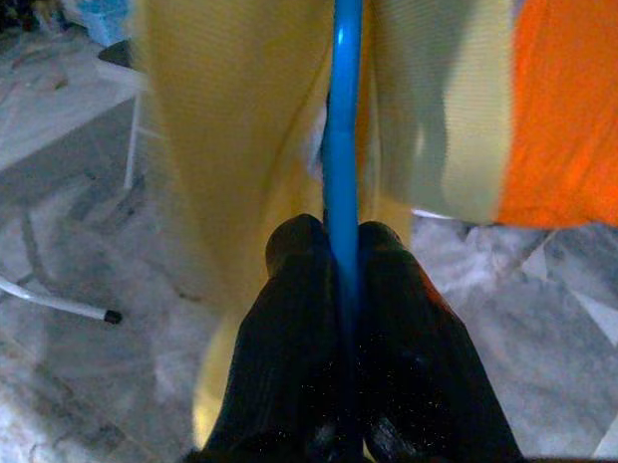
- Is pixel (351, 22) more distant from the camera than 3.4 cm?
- Yep
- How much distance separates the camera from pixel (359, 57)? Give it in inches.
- 3.4 in
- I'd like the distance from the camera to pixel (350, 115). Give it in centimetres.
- 8.8 cm
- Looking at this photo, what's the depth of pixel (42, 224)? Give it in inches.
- 41.8 in
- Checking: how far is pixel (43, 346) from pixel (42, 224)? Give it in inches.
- 14.9 in
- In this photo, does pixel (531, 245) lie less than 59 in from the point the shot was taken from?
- Yep
